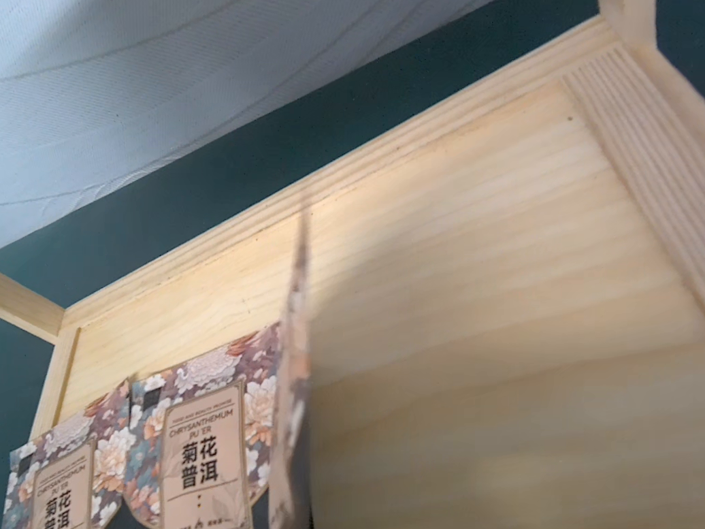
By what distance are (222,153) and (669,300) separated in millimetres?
270

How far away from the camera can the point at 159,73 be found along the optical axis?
30.9 cm

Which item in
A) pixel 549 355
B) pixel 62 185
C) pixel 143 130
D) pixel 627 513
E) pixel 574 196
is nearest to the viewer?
pixel 627 513

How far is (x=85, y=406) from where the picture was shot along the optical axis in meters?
0.205

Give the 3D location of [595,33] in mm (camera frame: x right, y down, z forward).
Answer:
(82, -74, 184)

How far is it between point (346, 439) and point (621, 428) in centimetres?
7.0

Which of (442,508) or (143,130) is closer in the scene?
(442,508)

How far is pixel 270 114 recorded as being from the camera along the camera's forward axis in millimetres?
321

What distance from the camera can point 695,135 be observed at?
0.151m

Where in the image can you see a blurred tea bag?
(294,402)

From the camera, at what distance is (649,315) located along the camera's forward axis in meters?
0.129

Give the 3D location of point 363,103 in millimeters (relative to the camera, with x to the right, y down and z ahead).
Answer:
(4, -86, 277)

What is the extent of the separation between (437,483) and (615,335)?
57mm

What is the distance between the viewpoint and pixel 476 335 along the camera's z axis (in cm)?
14.5

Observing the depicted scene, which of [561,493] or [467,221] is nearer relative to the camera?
[561,493]

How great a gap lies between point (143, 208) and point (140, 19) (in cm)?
11.9

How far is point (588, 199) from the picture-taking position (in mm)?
155

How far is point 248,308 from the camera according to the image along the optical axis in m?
0.193
